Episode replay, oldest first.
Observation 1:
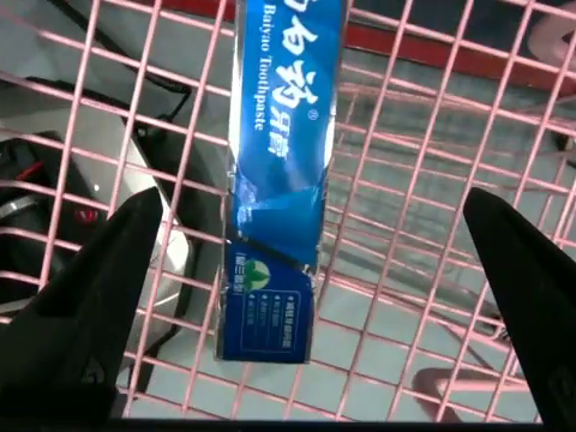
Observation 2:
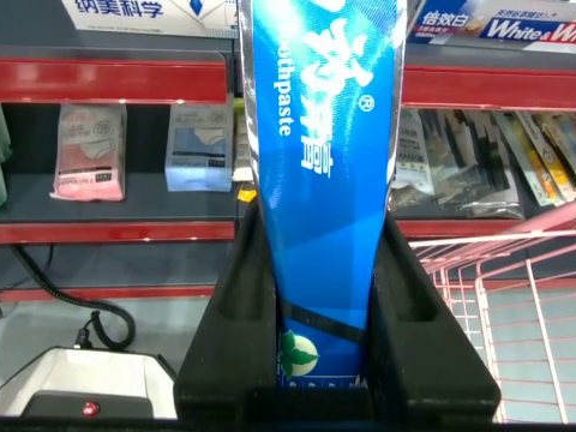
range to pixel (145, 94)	345 millimeters
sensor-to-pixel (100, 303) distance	1080 millimeters
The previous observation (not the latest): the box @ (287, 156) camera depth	135 millimeters
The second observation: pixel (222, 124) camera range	741 millimeters
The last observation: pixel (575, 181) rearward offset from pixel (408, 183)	109 millimeters
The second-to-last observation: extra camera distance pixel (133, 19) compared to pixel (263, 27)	628 millimeters
